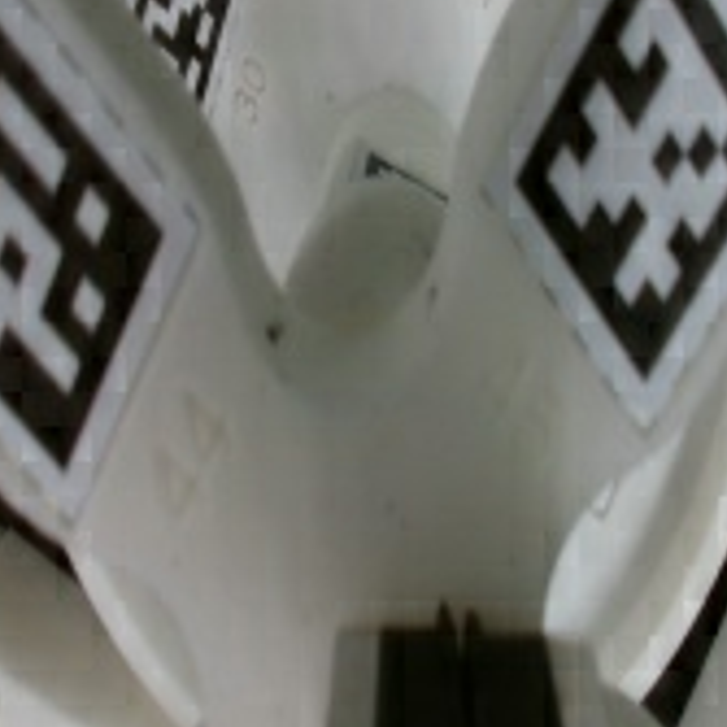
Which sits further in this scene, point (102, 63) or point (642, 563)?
point (642, 563)

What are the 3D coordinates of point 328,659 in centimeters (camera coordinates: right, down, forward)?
(-0.4, 1.7, 7.3)

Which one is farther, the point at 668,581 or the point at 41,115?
the point at 668,581

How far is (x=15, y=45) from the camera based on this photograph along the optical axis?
72 mm

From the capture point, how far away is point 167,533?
0.075 m

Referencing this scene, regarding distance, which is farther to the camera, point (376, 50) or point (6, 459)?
point (376, 50)

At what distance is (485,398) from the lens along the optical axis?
74mm

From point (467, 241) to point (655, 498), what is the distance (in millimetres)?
164

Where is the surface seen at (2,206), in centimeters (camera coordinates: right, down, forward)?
(-3.8, -0.9, 7.5)

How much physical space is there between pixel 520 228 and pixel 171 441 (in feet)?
0.130

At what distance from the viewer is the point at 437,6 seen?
7.26 inches

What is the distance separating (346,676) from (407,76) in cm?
13.6

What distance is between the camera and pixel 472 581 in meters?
0.072

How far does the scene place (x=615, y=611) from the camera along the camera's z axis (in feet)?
0.690

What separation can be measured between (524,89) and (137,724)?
0.581ft

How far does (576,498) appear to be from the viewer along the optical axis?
0.076 metres

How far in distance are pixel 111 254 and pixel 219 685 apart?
2.8 centimetres

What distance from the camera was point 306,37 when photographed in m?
0.187

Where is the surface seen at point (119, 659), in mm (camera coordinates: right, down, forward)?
(-72, 49, 213)

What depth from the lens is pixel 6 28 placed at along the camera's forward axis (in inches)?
2.81
